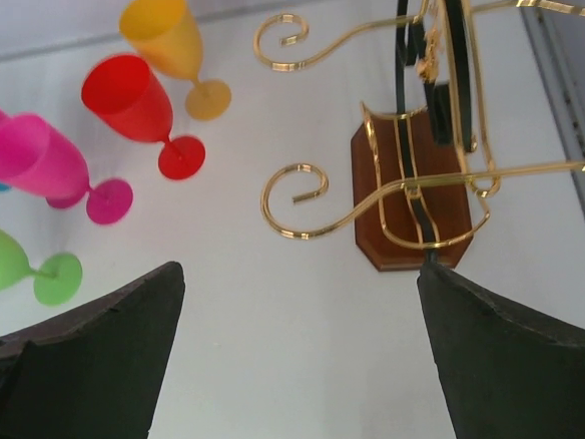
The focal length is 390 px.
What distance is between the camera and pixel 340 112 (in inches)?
22.07

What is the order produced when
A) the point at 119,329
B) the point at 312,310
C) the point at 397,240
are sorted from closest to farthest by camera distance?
the point at 119,329
the point at 397,240
the point at 312,310

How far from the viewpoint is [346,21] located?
615 mm

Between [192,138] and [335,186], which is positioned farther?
[192,138]

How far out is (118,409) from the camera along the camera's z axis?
97 mm

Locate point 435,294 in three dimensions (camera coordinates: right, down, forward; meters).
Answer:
(0.048, 0.025, 0.129)

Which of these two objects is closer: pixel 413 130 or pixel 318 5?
pixel 413 130

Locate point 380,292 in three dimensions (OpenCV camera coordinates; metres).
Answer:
(0.105, 0.087, 0.466)

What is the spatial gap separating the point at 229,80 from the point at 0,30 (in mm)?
447

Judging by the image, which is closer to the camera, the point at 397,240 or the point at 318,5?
the point at 397,240

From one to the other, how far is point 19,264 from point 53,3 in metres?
0.466

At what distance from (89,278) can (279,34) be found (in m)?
0.470

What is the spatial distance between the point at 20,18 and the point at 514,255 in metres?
0.860

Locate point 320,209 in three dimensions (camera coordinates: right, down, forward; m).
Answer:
(0.037, -0.012, 0.516)

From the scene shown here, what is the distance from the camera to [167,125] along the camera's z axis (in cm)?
48.4

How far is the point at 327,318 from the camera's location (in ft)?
1.534

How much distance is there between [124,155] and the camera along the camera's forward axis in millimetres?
610

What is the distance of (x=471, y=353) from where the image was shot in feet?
0.334

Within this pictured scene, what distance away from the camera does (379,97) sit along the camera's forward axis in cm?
55.6

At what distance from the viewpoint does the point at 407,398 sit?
422 mm

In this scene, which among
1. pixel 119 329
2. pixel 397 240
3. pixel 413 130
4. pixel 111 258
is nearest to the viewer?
pixel 119 329

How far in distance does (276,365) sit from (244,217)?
195mm

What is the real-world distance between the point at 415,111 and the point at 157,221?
0.387 meters
